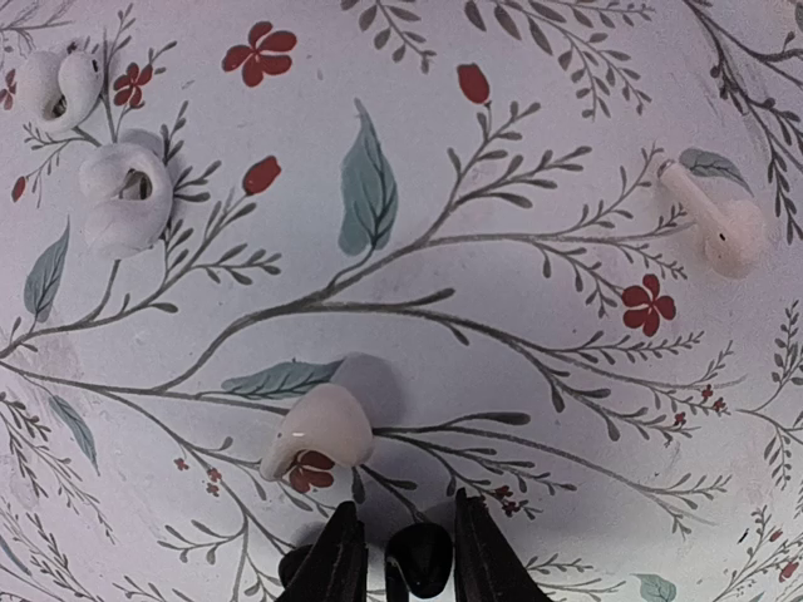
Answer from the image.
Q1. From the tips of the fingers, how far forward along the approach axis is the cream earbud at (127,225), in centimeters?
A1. 1.3 cm from the fingertips.

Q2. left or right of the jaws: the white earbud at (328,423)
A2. Left.

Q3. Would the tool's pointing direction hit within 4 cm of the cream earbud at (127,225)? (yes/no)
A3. No

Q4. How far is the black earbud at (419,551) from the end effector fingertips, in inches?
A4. 0.4 in.

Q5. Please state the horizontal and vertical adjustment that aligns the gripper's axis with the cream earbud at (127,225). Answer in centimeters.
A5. Move 5.8 cm to the left and 6.9 cm up.

